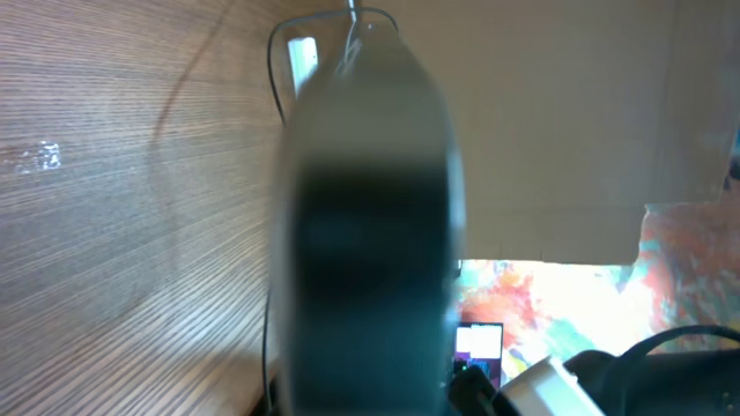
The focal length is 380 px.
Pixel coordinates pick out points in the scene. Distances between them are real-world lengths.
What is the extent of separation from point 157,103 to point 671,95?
36.21 inches

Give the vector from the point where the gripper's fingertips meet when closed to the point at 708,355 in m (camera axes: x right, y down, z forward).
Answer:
(0.165, 0.037, 0.085)

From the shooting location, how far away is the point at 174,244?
341 millimetres

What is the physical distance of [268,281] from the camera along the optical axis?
50.1 cm

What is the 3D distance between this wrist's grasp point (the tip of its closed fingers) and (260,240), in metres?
0.41

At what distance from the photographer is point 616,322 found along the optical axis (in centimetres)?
216.5

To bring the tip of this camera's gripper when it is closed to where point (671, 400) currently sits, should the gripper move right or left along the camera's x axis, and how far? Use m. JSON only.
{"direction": "right", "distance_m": 0.146}

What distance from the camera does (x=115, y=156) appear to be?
0.28 meters

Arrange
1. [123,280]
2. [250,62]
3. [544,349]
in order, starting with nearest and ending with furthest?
1. [123,280]
2. [250,62]
3. [544,349]

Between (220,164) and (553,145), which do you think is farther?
(553,145)

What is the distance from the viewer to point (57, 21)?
0.792ft

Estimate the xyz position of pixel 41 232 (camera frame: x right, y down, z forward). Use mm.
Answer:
(-209, 15, 235)

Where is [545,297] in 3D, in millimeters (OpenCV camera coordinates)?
(1045, 532, 2235)

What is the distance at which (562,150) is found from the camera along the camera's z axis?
2.750 ft

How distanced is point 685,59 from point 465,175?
479 mm

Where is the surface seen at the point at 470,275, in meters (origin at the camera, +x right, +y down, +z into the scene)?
(0.614, 0.412, 2.315)

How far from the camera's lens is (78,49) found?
0.26 meters

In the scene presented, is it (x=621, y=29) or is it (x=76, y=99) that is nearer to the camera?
(x=76, y=99)

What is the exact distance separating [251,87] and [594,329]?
2.45 meters

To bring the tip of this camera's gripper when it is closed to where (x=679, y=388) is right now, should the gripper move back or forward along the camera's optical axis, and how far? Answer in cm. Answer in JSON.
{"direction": "forward", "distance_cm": 8.4}

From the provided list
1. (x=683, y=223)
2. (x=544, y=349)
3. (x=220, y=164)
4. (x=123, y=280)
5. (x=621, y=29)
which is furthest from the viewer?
(x=544, y=349)

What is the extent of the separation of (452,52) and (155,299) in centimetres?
75.2

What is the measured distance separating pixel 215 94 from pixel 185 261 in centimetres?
17.5

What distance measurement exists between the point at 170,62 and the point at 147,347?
248mm

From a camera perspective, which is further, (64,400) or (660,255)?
(660,255)

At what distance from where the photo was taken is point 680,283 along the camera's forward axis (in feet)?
6.67

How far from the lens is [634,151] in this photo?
0.81 metres
